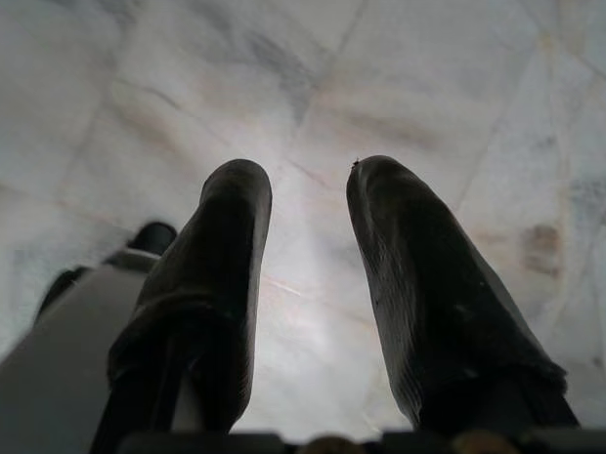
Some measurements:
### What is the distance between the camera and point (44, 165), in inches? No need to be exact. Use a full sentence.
Along the camera's viewing axis, point (44, 165) is 22 inches out.

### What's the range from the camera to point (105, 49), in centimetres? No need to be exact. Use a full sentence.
The estimated depth of point (105, 49) from the camera is 56 centimetres.

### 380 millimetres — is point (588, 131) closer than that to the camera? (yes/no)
No.

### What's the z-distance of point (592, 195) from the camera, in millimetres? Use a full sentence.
Along the camera's viewing axis, point (592, 195) is 786 millimetres out.

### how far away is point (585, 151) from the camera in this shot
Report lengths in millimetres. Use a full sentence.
The camera is separated from point (585, 151) by 775 millimetres.

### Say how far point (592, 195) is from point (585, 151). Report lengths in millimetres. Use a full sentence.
Taking depth into account, point (592, 195) and point (585, 151) are 89 millimetres apart.

